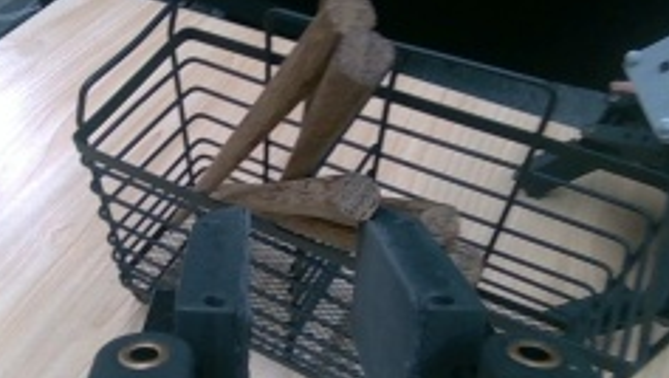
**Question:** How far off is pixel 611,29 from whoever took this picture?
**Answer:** 1.155 metres

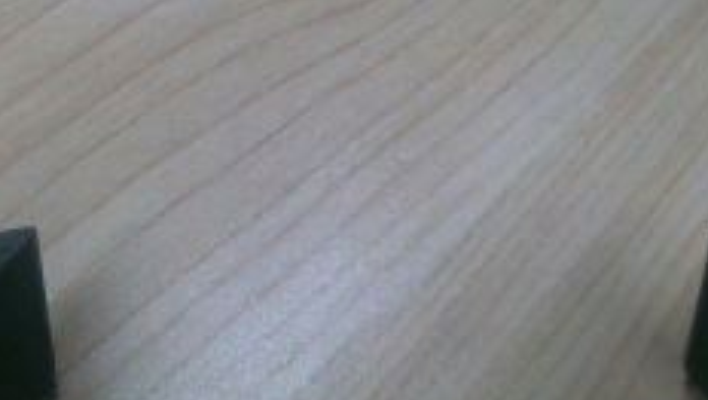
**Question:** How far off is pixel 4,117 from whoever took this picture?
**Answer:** 0.112 metres

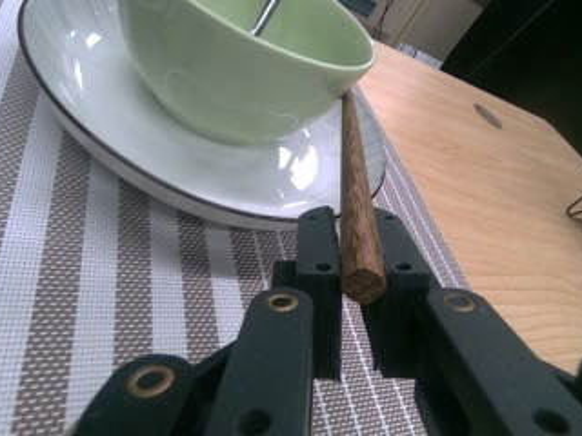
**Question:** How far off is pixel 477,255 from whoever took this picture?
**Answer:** 0.266 metres

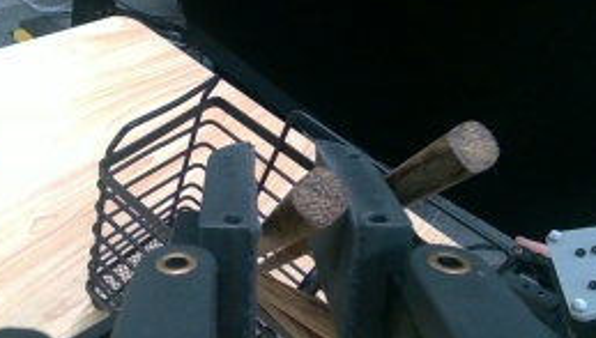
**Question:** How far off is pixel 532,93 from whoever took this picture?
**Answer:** 1.092 metres

